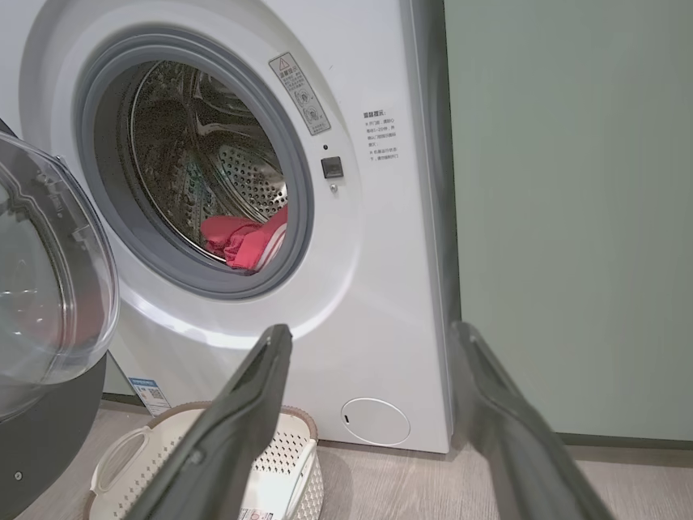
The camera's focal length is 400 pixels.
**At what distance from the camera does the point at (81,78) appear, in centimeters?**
52.9 centimeters.

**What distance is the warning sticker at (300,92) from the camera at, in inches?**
17.7 inches.

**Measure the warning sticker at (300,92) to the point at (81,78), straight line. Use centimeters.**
29.6 centimeters.

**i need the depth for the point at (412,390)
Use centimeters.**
57.0 centimeters.

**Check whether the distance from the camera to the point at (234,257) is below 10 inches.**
No.

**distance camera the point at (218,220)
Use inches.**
27.5 inches.

